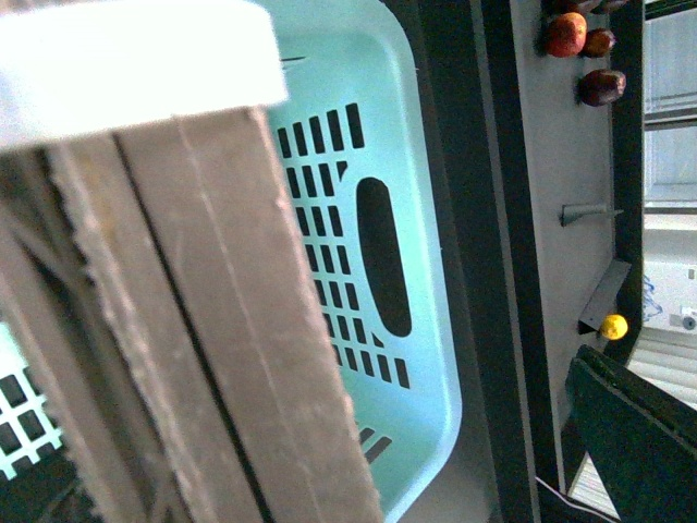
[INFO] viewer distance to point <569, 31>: 77.5 cm
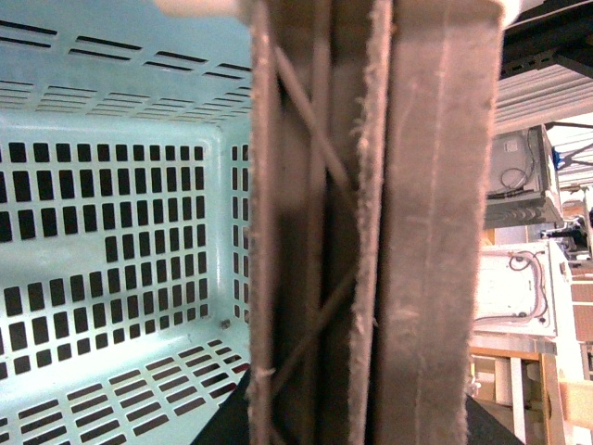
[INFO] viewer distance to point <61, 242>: 27.7 cm
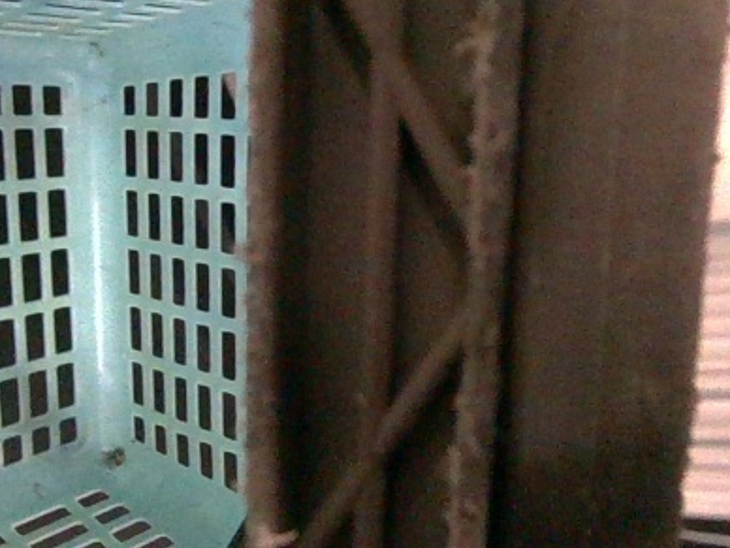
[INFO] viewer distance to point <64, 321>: 34.7 cm
